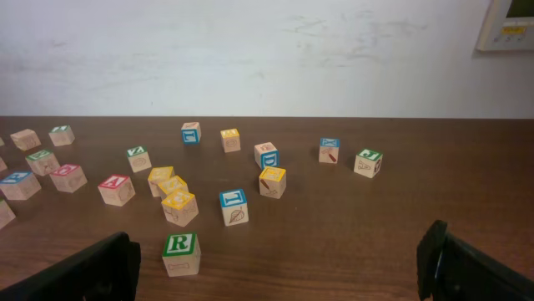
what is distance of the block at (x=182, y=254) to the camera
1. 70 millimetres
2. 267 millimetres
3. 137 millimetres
2. 267 millimetres
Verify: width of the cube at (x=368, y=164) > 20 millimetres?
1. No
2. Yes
2. Yes
